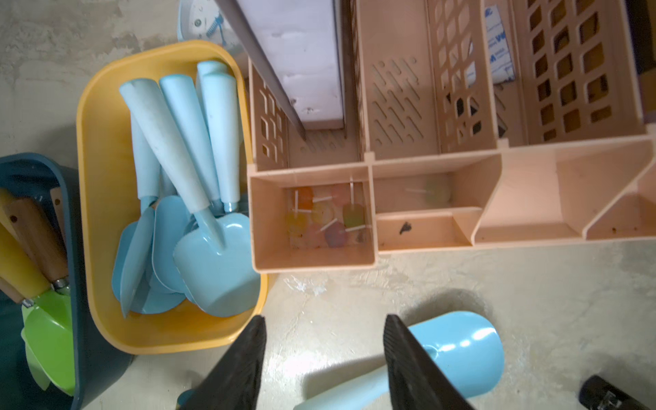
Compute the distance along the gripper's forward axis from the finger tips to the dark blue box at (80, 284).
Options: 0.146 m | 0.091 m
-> 0.091 m
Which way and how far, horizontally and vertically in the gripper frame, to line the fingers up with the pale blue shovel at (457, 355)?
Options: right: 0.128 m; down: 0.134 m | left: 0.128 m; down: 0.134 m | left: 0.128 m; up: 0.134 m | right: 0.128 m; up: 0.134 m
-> right: 0.128 m; down: 0.134 m
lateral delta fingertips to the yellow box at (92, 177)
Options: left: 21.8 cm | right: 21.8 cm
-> left: 21.8 cm
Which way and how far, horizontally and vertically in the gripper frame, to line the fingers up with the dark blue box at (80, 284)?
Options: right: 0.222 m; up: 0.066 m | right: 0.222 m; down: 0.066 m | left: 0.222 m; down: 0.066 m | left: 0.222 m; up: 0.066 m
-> left: 0.222 m; down: 0.066 m
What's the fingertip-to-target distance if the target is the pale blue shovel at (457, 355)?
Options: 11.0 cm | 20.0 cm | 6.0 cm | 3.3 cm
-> 20.0 cm
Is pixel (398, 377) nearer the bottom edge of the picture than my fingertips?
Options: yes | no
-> yes
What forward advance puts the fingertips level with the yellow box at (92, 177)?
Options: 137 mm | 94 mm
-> 137 mm
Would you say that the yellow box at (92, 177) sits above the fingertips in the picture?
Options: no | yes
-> yes
